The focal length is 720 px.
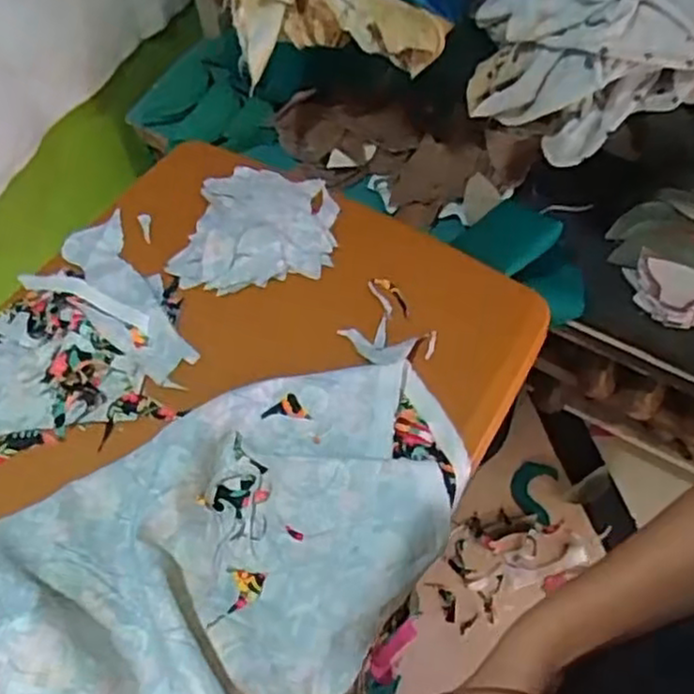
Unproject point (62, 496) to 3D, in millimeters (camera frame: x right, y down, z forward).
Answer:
(-234, 124, 581)

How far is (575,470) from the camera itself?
4.438 ft

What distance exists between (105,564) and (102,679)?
0.382 ft

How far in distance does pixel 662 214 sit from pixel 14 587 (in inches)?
29.07

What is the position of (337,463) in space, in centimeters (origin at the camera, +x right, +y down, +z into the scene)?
(-0.9, 9.7, 59.1)

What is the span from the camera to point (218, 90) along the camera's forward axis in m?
1.039

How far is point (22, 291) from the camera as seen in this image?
28.91 inches

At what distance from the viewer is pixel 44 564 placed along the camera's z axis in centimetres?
53.1

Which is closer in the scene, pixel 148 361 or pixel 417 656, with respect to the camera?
pixel 148 361

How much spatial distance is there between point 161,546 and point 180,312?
0.249 metres

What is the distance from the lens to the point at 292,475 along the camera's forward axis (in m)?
0.599

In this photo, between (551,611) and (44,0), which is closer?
(551,611)

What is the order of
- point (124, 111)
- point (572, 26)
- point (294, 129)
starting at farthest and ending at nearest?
point (124, 111) → point (294, 129) → point (572, 26)

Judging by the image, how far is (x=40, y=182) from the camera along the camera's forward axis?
1.035m

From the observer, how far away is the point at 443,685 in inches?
45.96

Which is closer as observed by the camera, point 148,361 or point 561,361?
point 148,361

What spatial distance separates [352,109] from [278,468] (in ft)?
1.770

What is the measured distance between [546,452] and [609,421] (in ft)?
0.630

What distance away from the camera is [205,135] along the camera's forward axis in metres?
1.010

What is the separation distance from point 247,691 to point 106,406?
29.4 centimetres

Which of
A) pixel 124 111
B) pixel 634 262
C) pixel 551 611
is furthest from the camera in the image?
pixel 124 111

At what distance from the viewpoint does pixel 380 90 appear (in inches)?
36.46

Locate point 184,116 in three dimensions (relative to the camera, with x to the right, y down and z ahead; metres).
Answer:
(-0.231, -0.324, 1.034)
